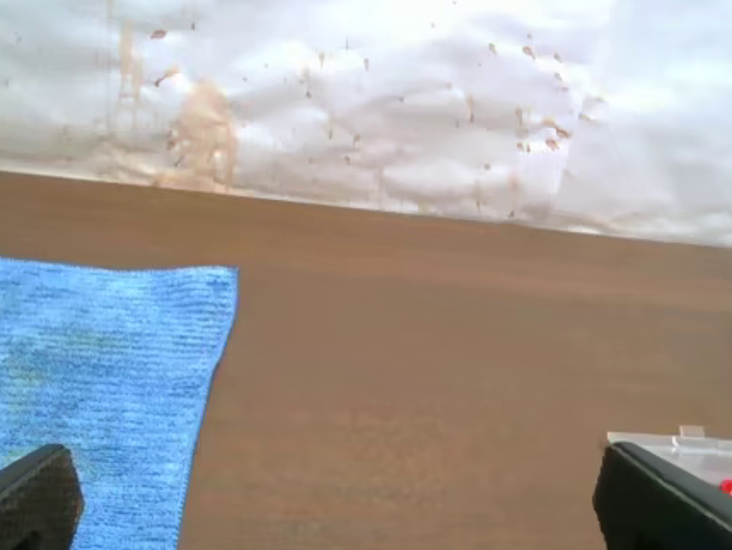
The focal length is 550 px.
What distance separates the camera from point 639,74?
1.903 feet

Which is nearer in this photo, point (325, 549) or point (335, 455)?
point (325, 549)

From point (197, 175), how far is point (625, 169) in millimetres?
470

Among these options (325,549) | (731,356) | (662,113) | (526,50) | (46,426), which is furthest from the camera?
(662,113)

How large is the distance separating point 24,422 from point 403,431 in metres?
0.220

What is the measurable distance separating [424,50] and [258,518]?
458 millimetres

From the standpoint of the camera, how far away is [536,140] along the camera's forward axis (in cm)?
60.4

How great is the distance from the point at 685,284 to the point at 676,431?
9.46 inches

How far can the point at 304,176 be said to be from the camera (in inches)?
23.82

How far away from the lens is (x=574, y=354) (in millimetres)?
439

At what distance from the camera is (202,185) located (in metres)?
0.601

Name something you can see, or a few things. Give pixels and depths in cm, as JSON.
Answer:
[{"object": "crumpled white backdrop", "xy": [389, 82], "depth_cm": 56.6}]

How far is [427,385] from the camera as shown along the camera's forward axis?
0.382 meters

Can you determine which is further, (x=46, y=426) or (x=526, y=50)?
(x=526, y=50)

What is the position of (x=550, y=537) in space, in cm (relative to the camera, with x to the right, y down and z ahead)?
(9.5, 13.6, 29.4)

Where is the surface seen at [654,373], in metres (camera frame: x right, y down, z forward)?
(0.217, 0.074, 0.435)

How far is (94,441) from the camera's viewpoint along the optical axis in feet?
0.967

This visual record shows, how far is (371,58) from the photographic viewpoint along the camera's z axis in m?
0.554
